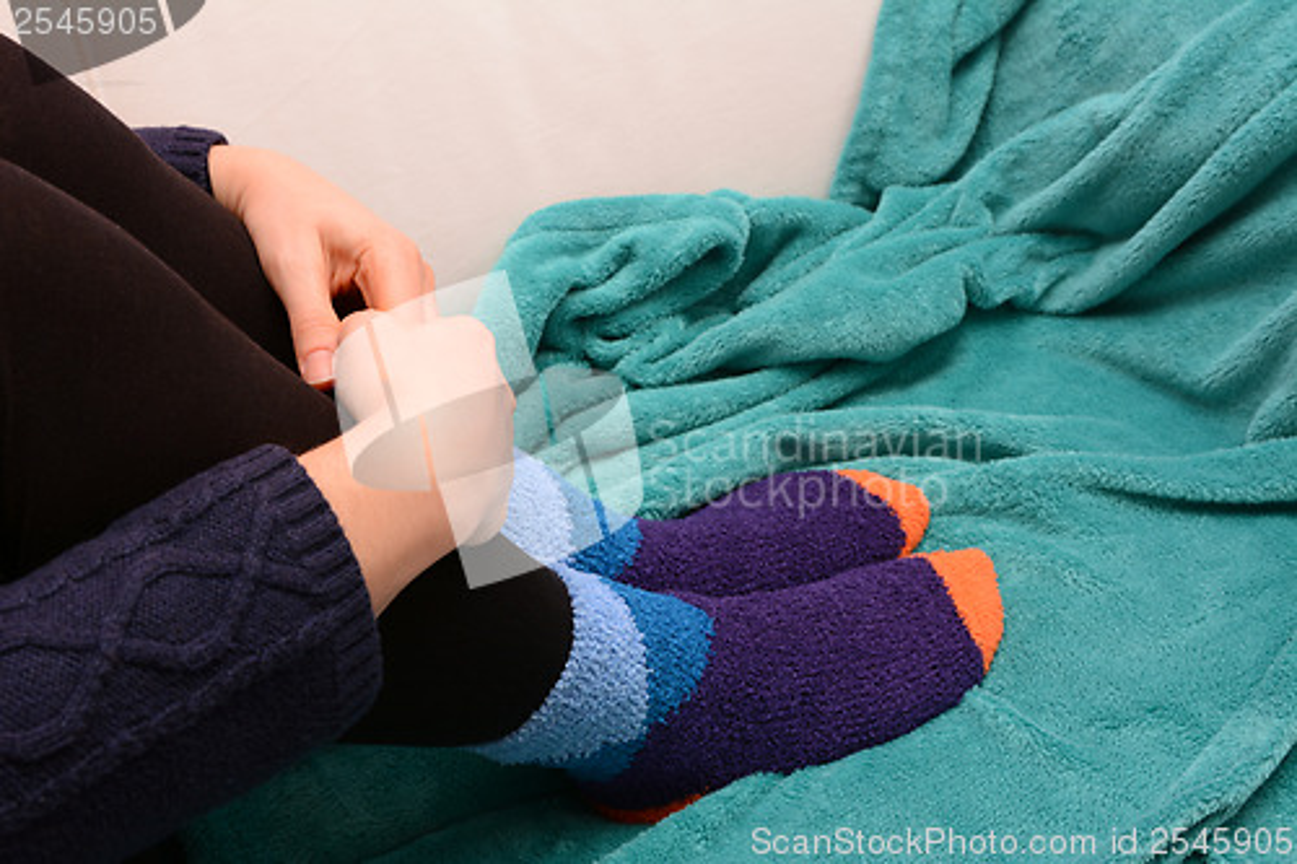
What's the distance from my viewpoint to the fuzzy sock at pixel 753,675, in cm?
That's 78.3 centimetres.
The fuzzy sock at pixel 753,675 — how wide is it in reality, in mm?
81 millimetres or so.
